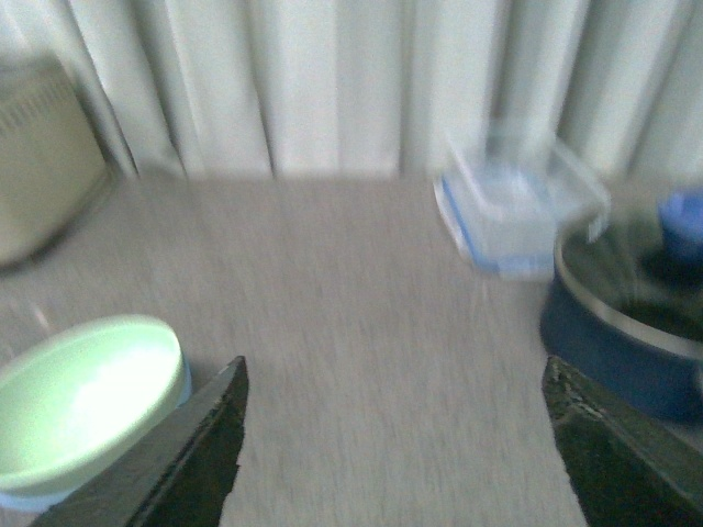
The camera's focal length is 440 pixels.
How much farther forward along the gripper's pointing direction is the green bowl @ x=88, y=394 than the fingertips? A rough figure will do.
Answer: Close to 16 cm.
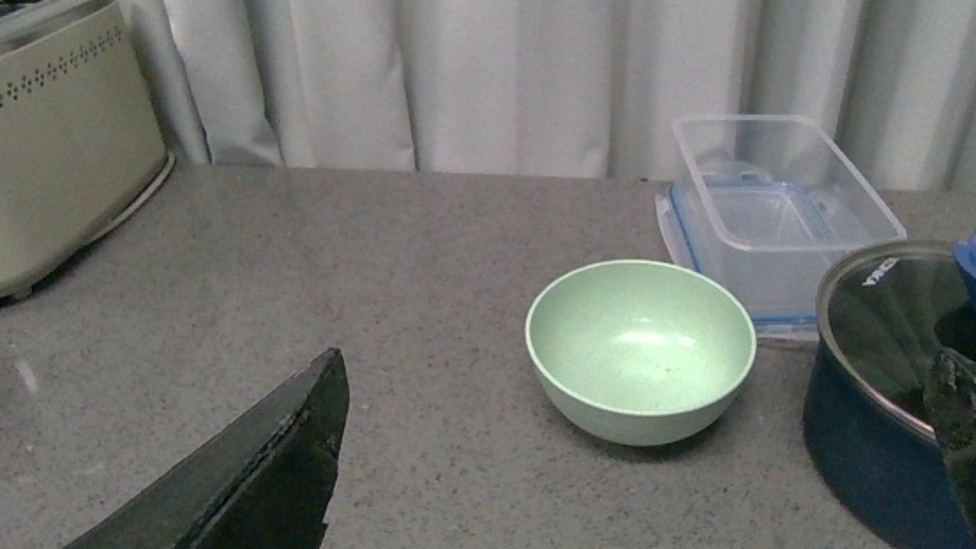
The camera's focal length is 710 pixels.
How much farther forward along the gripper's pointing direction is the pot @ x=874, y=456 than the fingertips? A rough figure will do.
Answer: Close to 16 cm.
